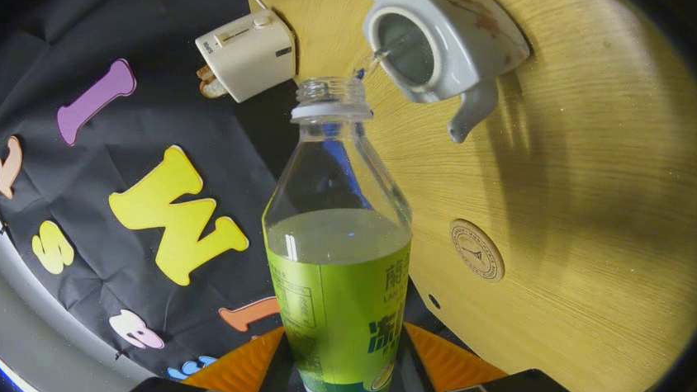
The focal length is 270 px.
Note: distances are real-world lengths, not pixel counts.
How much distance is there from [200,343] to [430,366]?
2.860ft

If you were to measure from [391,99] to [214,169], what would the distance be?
44.2 centimetres

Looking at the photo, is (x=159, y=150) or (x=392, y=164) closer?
(x=392, y=164)

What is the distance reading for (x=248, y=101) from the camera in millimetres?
534

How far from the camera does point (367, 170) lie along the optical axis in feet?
0.31

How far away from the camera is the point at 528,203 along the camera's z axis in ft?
0.57

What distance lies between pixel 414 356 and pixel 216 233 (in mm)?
583

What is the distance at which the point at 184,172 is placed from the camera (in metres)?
0.53

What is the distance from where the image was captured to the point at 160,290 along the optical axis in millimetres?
569

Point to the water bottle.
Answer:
[342, 265]

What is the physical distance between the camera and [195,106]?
0.51m

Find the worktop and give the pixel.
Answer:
(597, 207)

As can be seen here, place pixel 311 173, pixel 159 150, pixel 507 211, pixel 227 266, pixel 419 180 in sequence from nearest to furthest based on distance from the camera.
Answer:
pixel 311 173 → pixel 507 211 → pixel 419 180 → pixel 159 150 → pixel 227 266

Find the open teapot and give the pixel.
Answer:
(440, 42)

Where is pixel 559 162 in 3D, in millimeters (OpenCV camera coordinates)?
(135, -29, 128)

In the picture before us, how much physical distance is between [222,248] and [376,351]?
57.9 centimetres

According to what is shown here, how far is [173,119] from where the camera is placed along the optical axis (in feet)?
1.65

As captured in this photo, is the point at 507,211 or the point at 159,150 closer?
the point at 507,211

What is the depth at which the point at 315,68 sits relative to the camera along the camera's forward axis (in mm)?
402

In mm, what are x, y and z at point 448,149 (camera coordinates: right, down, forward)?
(97, -52, 240)

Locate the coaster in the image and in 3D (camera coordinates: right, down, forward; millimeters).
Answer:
(477, 248), at (158, 70, 289)
